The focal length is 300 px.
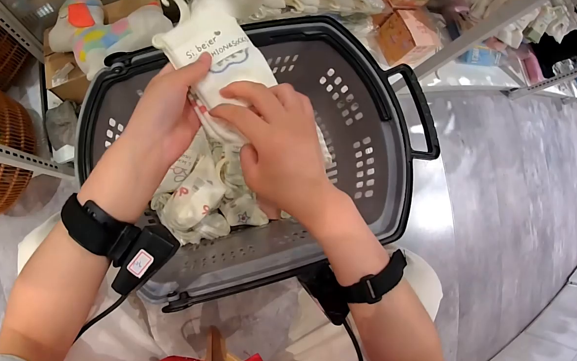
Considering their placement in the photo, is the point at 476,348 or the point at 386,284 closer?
the point at 386,284

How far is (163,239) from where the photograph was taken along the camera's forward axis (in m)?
0.224

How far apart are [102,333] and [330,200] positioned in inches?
10.94

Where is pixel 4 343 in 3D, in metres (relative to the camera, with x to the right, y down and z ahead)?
(-0.232, 0.133, 0.138)

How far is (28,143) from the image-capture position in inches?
17.87

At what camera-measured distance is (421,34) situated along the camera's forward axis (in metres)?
0.693

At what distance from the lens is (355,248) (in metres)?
0.265

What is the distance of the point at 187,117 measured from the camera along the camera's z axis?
0.913 feet

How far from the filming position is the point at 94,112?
363mm

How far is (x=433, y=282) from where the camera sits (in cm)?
34.0

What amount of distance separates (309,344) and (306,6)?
0.599 meters

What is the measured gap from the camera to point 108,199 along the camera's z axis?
206 millimetres

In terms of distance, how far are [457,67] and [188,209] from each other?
0.965 meters

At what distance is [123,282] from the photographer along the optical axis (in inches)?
8.57

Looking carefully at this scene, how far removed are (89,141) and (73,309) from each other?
0.839 ft

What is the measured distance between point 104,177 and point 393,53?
2.637 ft

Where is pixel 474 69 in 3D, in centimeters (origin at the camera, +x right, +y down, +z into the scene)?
(69.2, -40.9, 89.5)

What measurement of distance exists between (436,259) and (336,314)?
0.790 m

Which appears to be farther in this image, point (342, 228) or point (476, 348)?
point (476, 348)

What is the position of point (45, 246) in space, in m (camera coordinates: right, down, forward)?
(-0.203, 0.052, 0.190)
